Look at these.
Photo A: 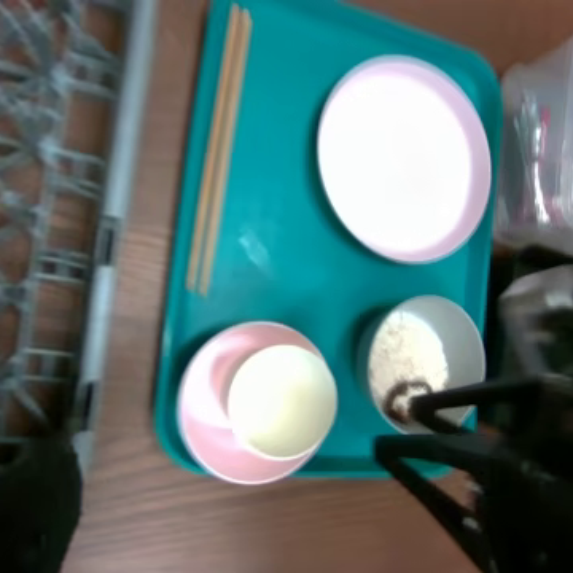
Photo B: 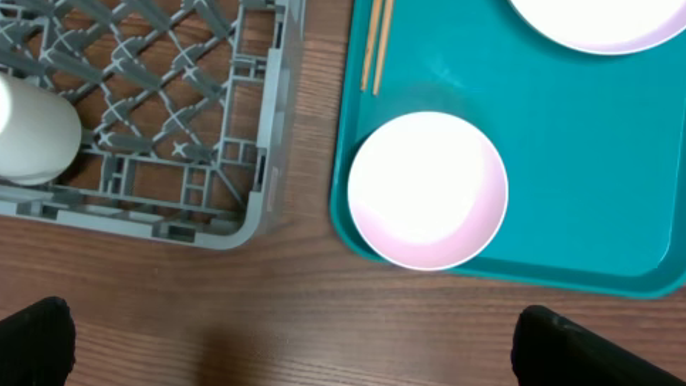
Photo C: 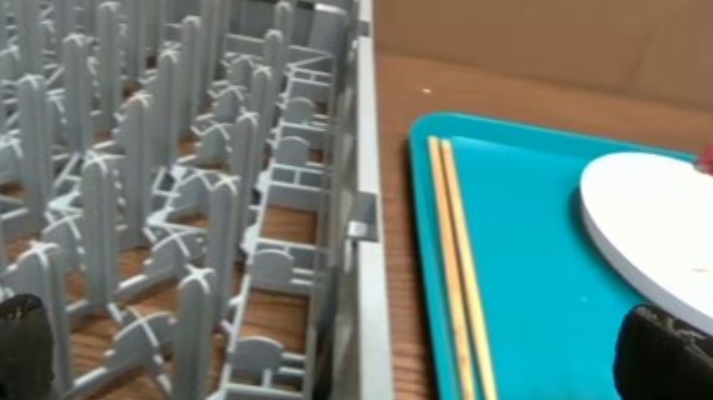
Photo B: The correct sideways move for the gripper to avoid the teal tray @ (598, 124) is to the left.
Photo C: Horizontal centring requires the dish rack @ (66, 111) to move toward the right.
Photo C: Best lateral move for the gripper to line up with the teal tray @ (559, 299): right.
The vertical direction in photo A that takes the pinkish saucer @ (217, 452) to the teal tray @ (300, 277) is up.
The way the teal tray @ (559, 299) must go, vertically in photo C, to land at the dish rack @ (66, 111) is up.
